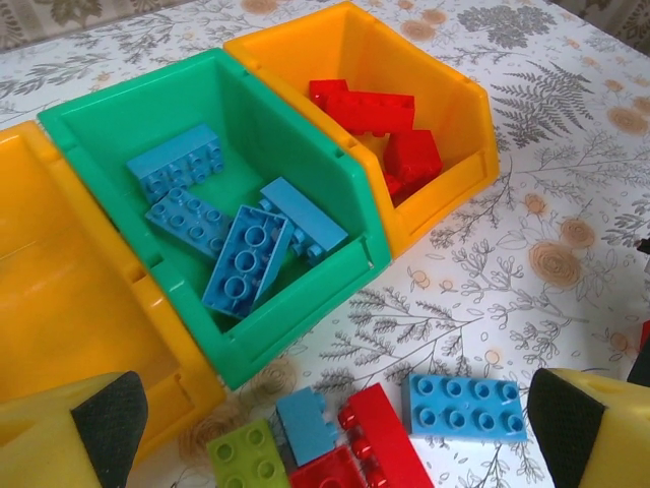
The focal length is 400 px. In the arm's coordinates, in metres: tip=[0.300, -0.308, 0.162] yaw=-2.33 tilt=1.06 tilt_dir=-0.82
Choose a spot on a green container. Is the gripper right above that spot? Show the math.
Green container: at (105, 127)
Where the gripper would land: (310, 451)
Error right in the image ≈ -0.131 m
Error up in the image ≈ 0.168 m
Image right, in the arm's axes = (cos(yaw), sin(yaw)) = (cos(-2.33), sin(-2.33)) = (-0.688, -0.725)
Image up, in the arm's axes = (-sin(yaw), cos(yaw)) = (0.725, -0.688)
Move = error right × image right + error up × image up = -0.131 × (-0.688, -0.725) + 0.168 × (0.725, -0.688) = (0.212, -0.021) m
Target = tip + move = (0.300, -0.308) + (0.212, -0.021) = (0.512, -0.329) m
Distance to move = √(0.212² + (-0.021)²) = 0.213 m
Lined up (within 0.02 m)? 0.213 ≥ 0.02, so no
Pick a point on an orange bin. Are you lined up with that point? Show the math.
Orange bin: at (84, 310)
Where the gripper would land: (310, 451)
Error right in the image ≈ -0.139 m
Error up in the image ≈ 0.078 m
Image right, in the arm's axes = (cos(yaw), sin(yaw)) = (cos(-2.33), sin(-2.33)) = (-0.688, -0.725)
Image up, in the arm's axes = (-sin(yaw), cos(yaw)) = (0.725, -0.688)
Move = error right × image right + error up × image up = -0.139 × (-0.688, -0.725) + 0.078 × (0.725, -0.688) = (0.152, 0.047) m
Target = tip + move = (0.300, -0.308) + (0.152, 0.047) = (0.452, -0.261) m
Distance to move = √(0.152² + 0.047²) = 0.159 m
Lined up (within 0.02 m)? 0.159 ≥ 0.02, so no
